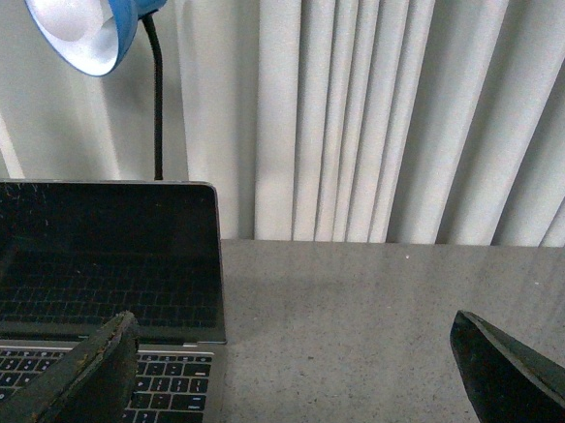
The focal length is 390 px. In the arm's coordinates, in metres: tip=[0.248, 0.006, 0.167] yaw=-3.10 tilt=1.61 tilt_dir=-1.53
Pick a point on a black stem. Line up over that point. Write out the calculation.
Black stem: at (156, 106)
Where the gripper would land: below the picture
Offset right in the picture ≈ -0.127 m
Offset up in the picture ≈ 0.398 m
Picture right, in the arm's axes = (cos(yaw), sin(yaw)) = (cos(-3.10), sin(-3.10)) = (-0.999, -0.042)
Picture up, in the arm's axes = (-sin(yaw), cos(yaw)) = (0.042, -0.999)
Move = offset right × picture right + offset up × picture up = -0.127 × (-0.999, -0.042) + 0.398 × (0.042, -0.999) = (0.144, -0.392) m
New position = tip + move = (0.248, 0.006) + (0.144, -0.392) = (0.392, -0.386) m
Length of the move = √(0.144² + (-0.392)²) = 0.418 m
Lined up before moving (within 0.02 m)? 0.418 ≥ 0.02, so no
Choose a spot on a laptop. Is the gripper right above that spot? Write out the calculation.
Laptop: at (81, 280)
Where the gripper would land: below the picture
Offset right in the picture ≈ -0.180 m
Offset up in the picture ≈ 0.234 m
Picture right, in the arm's axes = (cos(yaw), sin(yaw)) = (cos(-3.10), sin(-3.10)) = (-0.999, -0.042)
Picture up, in the arm's axes = (-sin(yaw), cos(yaw)) = (0.042, -0.999)
Move = offset right × picture right + offset up × picture up = -0.180 × (-0.999, -0.042) + 0.234 × (0.042, -0.999) = (0.190, -0.226) m
New position = tip + move = (0.248, 0.006) + (0.190, -0.226) = (0.438, -0.220) m
Length of the move = √(0.190² + (-0.226)²) = 0.295 m
Lined up (within 0.02 m)? 0.295 ≥ 0.02, so no
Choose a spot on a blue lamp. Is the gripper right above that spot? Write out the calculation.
Blue lamp: at (91, 34)
Where the gripper would land: below the picture
Offset right in the picture ≈ -0.159 m
Offset up in the picture ≈ 0.321 m
Picture right, in the arm's axes = (cos(yaw), sin(yaw)) = (cos(-3.10), sin(-3.10)) = (-0.999, -0.042)
Picture up, in the arm's axes = (-sin(yaw), cos(yaw)) = (0.042, -0.999)
Move = offset right × picture right + offset up × picture up = -0.159 × (-0.999, -0.042) + 0.321 × (0.042, -0.999) = (0.172, -0.314) m
New position = tip + move = (0.248, 0.006) + (0.172, -0.314) = (0.420, -0.308) m
Length of the move = √(0.172² + (-0.314)²) = 0.358 m
Lined up (within 0.02 m)? 0.358 ≥ 0.02, so no
